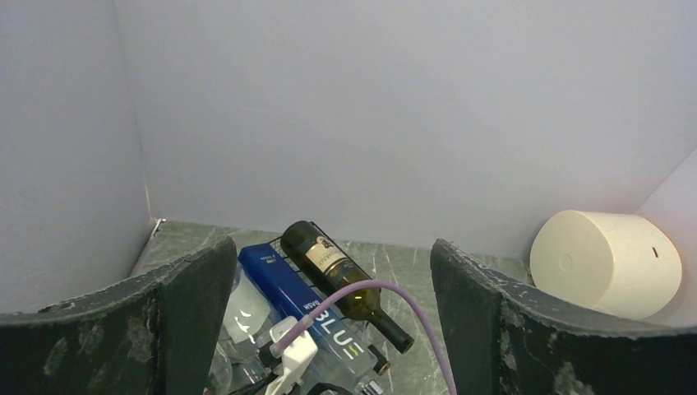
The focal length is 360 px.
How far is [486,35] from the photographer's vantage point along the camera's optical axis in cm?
62.2

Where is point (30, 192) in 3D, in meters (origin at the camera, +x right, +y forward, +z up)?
(-0.387, 0.428, 0.008)

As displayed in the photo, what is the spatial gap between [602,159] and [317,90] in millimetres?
656

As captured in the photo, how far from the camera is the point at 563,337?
2.48 inches

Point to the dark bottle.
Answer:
(337, 271)

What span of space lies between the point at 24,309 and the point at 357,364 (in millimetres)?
430

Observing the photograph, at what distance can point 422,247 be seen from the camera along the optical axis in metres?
0.944

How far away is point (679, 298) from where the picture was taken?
78.4 cm

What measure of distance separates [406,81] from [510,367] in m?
0.644

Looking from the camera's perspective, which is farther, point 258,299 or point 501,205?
point 501,205

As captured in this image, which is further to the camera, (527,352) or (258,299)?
(258,299)

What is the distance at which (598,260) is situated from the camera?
0.725m

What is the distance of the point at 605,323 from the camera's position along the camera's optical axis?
6.4 centimetres

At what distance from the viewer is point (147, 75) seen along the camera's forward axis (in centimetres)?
63.9

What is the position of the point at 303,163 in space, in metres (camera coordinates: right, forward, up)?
(-0.095, 0.769, 0.078)

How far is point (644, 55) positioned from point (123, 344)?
89.0 cm

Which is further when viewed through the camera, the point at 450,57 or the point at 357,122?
the point at 357,122

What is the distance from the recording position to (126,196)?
2.277ft
